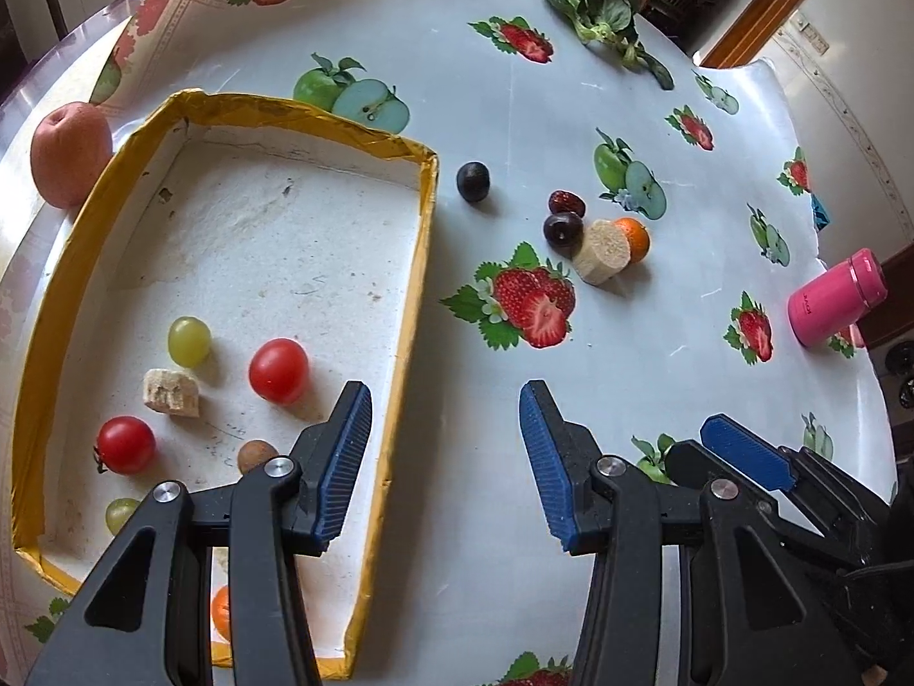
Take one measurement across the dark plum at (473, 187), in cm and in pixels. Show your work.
Physical span ≈ 2.9 cm
Opposite edges: (471, 162), (475, 204)
Apparent span = √((475 - 471)² + (204 - 162)²) = 42 px
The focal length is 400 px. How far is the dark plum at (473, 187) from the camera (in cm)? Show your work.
Distance = focal length × physical span / apparent span = 400 × 2.9 / 42 = 27.6 cm
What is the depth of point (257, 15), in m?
0.259
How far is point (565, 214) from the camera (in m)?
0.262
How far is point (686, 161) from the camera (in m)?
0.372
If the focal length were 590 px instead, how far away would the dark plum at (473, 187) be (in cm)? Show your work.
Distance = focal length × physical span / apparent span = 590 × 2.9 / 42 = 40.7 cm
